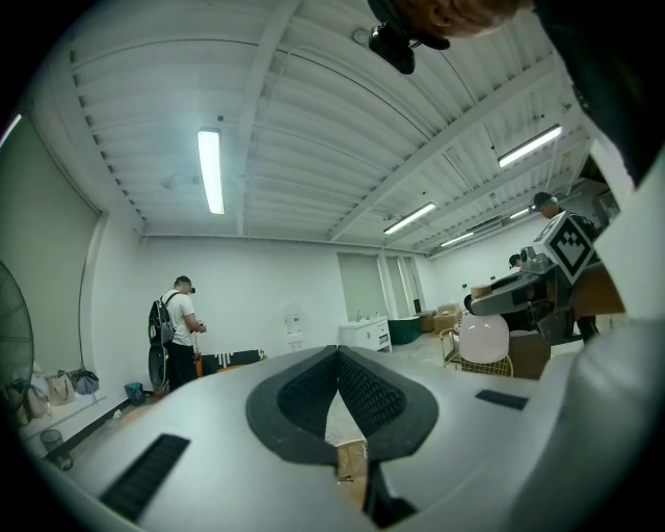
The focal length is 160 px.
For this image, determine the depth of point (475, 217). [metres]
About 3.57m.
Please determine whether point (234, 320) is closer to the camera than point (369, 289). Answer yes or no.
yes
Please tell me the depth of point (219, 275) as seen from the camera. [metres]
Depth: 2.36m.
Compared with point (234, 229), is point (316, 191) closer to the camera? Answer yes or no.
yes
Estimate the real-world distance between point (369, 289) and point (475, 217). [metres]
It comes to 3.77m.
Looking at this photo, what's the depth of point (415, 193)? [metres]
Around 2.53m.
